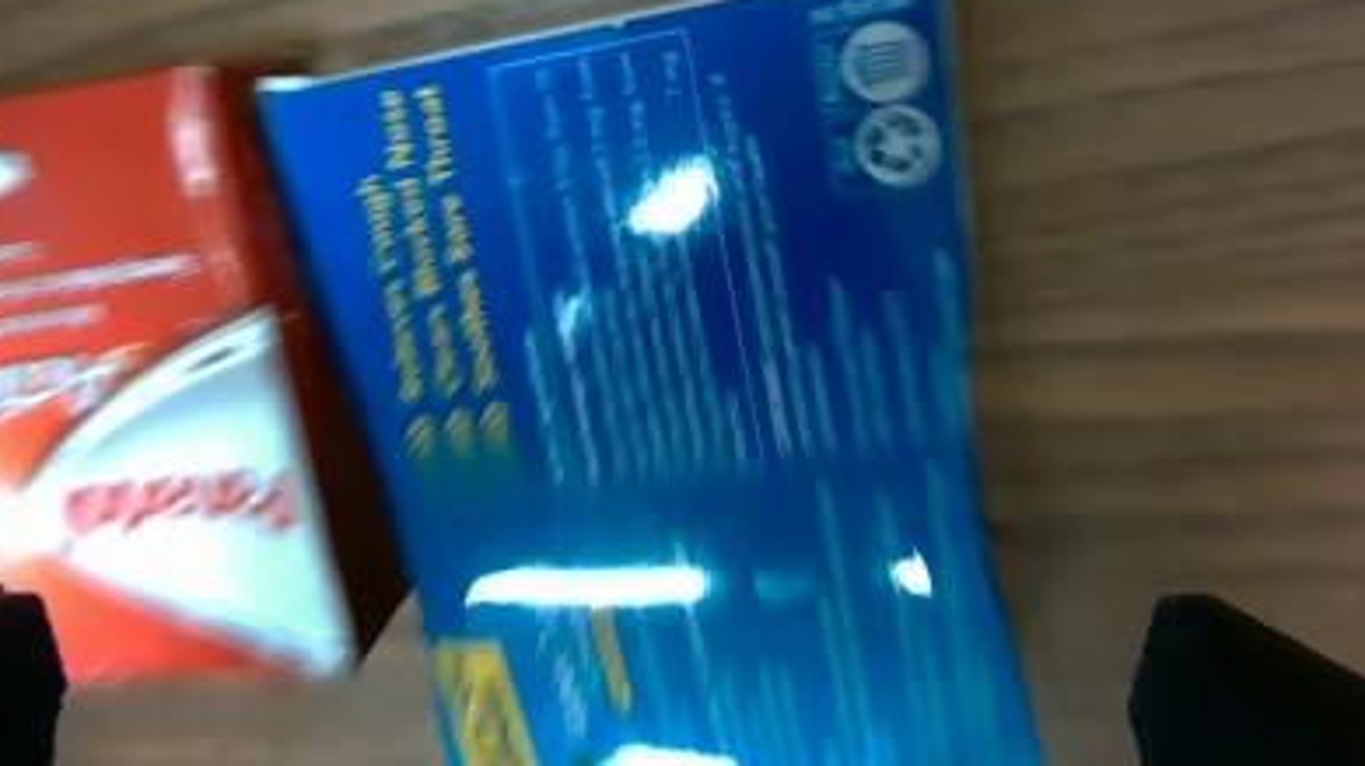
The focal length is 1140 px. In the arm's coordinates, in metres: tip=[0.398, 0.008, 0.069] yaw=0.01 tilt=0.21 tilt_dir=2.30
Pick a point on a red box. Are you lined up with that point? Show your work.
Red box: at (106, 438)
Where the gripper would land: (636, 419)
Gap right in the image ~ -0.074 m
Gap up in the image ~ -0.009 m
Image right, in the arm's axes = (cos(yaw), sin(yaw)) = (cos(0.01), sin(0.01)) = (1.000, 0.010)
Image up, in the arm's axes = (-sin(yaw), cos(yaw)) = (-0.010, 1.000)
Move = gap right * image right + gap up * image up = -0.074 * (1.000, 0.010) + (-0.009) * (-0.010, 1.000) = (-0.074, -0.010) m
Goal = tip + move = (0.398, 0.008) + (-0.074, -0.010) = (0.324, -0.002) m
Length of the move = sqrt((-0.074)**2 + (-0.010)**2) = 0.075 m
Lined up (within 0.02 m)? 0.075 >= 0.02, so no
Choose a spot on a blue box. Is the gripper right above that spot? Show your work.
Blue box: at (628, 208)
Where the gripper would land: (636, 419)
Gap right in the image ~ -0.001 m
Gap up in the image ~ 0.027 m
Image right, in the arm's axes = (cos(yaw), sin(yaw)) = (cos(0.01), sin(0.01)) = (1.000, 0.010)
Image up, in the arm's axes = (-sin(yaw), cos(yaw)) = (-0.010, 1.000)
Move = gap right * image right + gap up * image up = -0.001 * (1.000, 0.010) + 0.027 * (-0.010, 1.000) = (-0.001, 0.027) m
Goal = tip + move = (0.398, 0.008) + (-0.001, 0.027) = (0.397, 0.035) m
Length of the move = sqrt((-0.001)**2 + 0.027**2) = 0.027 m
Lined up (within 0.02 m)? 0.027 >= 0.02, so no
